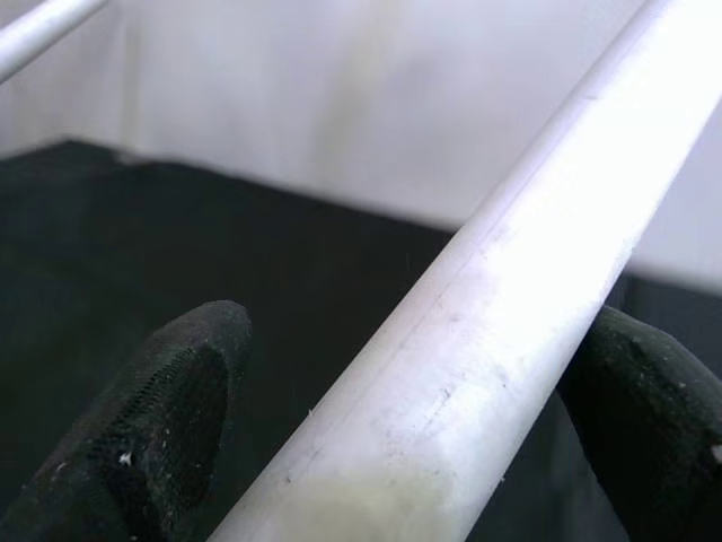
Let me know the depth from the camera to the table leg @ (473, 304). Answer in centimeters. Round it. Somewhere near 8 cm.
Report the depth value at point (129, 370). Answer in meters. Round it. It's about 0.07 m away.
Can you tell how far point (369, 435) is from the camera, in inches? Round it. Close to 3 in.
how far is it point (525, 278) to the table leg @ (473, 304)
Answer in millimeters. Estimated: 10 mm.
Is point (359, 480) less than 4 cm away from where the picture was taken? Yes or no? No
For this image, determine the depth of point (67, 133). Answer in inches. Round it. 32 in or so.
